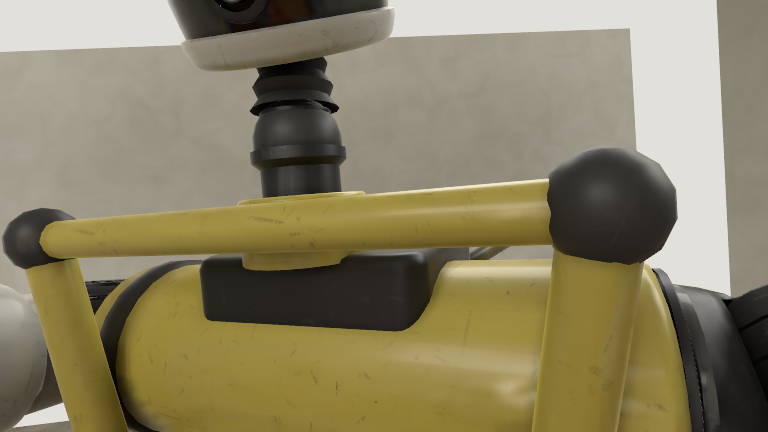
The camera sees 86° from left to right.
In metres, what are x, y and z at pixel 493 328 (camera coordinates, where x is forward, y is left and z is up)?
(0.264, -0.070, -0.072)

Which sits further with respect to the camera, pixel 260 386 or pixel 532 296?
pixel 260 386

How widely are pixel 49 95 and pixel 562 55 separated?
216.20 inches

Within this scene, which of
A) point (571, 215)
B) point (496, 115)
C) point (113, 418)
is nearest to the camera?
point (571, 215)

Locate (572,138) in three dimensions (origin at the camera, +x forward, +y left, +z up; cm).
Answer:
(479.2, -217.7, 89.5)

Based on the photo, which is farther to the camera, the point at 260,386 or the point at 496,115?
the point at 496,115

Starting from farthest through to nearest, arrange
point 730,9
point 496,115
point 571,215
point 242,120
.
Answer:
point 496,115 → point 242,120 → point 730,9 → point 571,215

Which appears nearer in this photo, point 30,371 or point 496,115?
point 30,371

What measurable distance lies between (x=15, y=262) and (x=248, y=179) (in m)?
4.268

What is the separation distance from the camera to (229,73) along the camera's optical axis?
437.5 cm

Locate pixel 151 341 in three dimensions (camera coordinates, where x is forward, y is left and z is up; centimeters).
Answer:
(37.1, 20.8, -11.2)

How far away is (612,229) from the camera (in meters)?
0.162

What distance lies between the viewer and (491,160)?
4699 mm

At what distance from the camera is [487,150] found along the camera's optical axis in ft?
15.389

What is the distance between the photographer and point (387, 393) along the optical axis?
275mm

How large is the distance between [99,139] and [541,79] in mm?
4803

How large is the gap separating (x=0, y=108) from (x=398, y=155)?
4043 millimetres

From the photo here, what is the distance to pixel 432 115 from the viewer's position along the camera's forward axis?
4.614 metres

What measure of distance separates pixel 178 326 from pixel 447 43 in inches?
188.17

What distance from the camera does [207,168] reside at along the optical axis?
14.363ft

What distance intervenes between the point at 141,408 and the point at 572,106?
205.24 inches

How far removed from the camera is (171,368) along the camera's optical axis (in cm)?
35.5

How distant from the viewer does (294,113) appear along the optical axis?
309 millimetres
